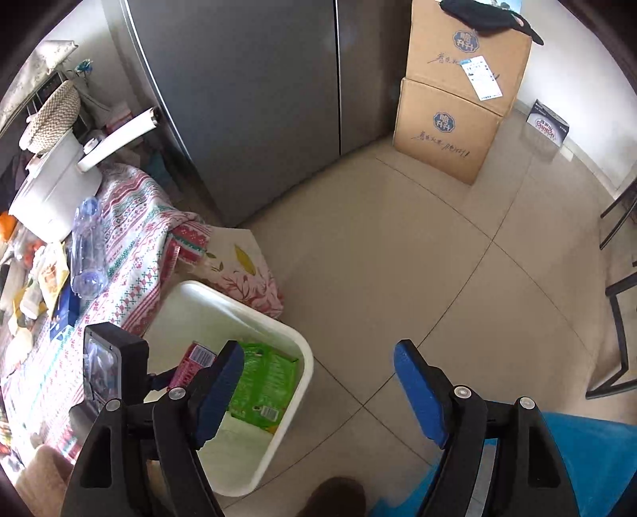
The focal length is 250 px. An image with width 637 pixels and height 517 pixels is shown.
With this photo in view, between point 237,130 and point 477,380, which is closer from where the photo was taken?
point 237,130

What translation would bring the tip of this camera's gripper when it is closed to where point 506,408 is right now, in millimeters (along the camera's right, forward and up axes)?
(69, -67, -12)

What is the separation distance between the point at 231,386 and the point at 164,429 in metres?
0.041

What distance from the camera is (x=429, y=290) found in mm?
544

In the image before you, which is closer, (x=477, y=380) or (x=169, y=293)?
(x=169, y=293)

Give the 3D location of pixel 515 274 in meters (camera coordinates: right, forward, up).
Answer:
(0.565, 0.545, 0.015)

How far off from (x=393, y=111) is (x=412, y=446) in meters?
1.002

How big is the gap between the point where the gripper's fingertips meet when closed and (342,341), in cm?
39.3

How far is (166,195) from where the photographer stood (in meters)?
0.317

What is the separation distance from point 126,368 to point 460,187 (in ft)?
2.982

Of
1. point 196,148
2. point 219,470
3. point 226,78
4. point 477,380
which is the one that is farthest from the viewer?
point 477,380

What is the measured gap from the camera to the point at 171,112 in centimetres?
28.1

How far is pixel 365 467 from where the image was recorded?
0.388 meters

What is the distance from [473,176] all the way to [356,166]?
1.324ft

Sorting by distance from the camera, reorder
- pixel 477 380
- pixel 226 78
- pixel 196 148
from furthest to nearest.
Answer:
pixel 477 380
pixel 196 148
pixel 226 78

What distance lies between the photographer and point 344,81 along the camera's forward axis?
47.5cm

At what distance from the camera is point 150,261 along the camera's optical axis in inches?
9.47

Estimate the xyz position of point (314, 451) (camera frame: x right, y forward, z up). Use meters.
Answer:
(-0.012, 0.410, -0.349)

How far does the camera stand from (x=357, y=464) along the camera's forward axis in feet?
1.289

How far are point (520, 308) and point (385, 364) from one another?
1.392 feet

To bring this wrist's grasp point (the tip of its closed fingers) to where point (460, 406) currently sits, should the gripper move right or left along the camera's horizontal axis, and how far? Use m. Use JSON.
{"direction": "right", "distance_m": 0.047}

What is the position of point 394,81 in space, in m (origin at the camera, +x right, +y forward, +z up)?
(0.245, 0.582, 0.651)

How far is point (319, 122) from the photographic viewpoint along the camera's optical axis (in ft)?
1.762

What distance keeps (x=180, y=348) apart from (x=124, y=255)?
0.165m

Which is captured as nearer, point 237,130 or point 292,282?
point 237,130

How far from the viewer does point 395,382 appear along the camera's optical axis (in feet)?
1.519

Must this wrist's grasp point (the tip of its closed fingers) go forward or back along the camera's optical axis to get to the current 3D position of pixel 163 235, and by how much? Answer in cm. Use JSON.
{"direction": "forward", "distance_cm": 11.4}
